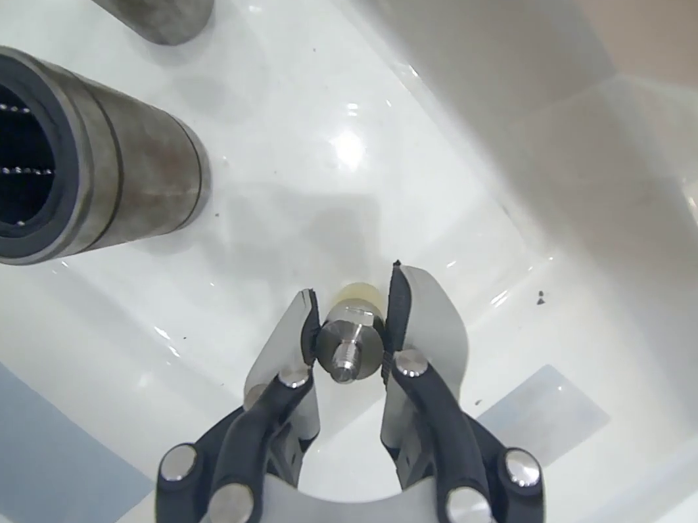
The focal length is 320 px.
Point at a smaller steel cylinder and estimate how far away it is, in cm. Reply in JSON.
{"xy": [60, 164], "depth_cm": 6.9}
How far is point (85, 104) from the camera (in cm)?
7.3
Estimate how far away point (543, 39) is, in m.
0.116
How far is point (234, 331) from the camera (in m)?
0.160
